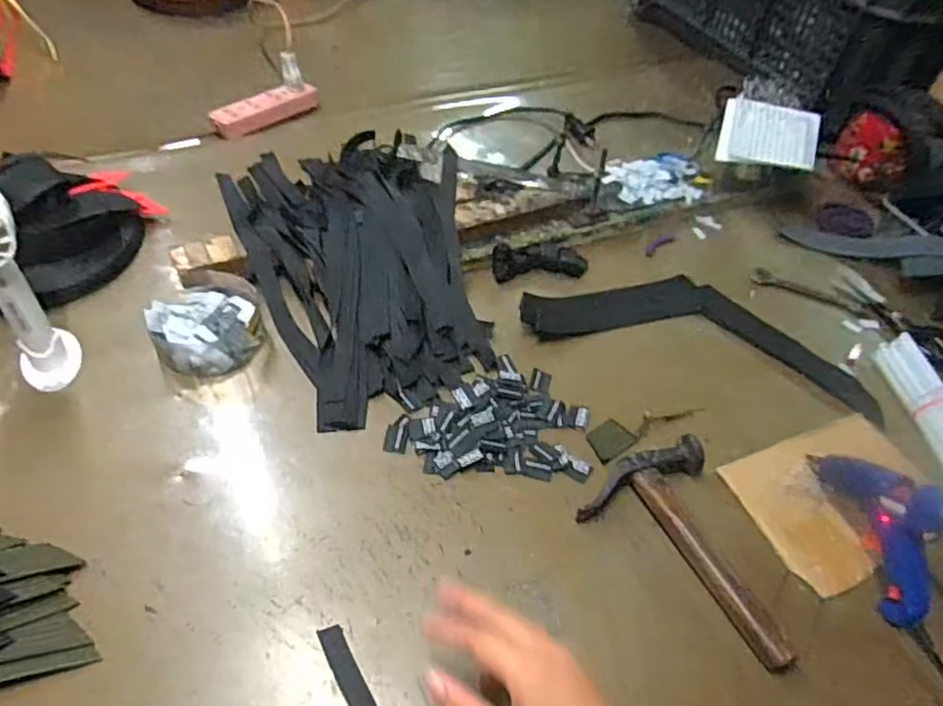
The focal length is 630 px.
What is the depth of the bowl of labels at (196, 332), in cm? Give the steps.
Endpoints: (147, 332), (264, 332)
Real size ≈ 10.8 cm
Size in pixels = 264 − 147 = 117 px
Depth = focal length × real size / size in pixels = 630 × 10.8 / 117 = 58.2 cm
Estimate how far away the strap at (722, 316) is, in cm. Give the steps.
Endpoints: (519, 316), (880, 407)
Real size ≈ 37.3 cm
Size in pixels = √((880 − 519)² + (407 − 316)²) = 372 px
Depth = focal length × real size / size in pixels = 630 × 37.3 / 372 = 63.2 cm
